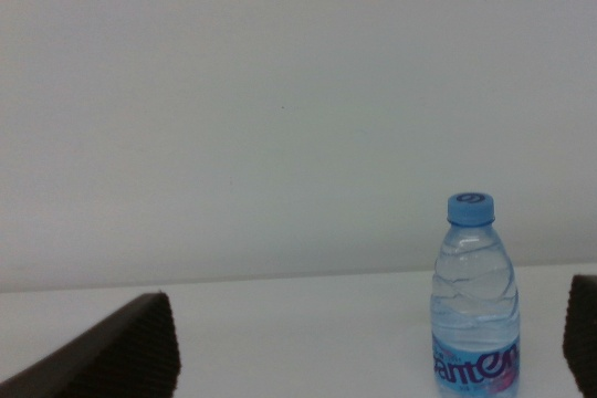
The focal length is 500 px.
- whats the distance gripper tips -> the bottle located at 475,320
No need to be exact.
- Estimated at 0.25 meters.
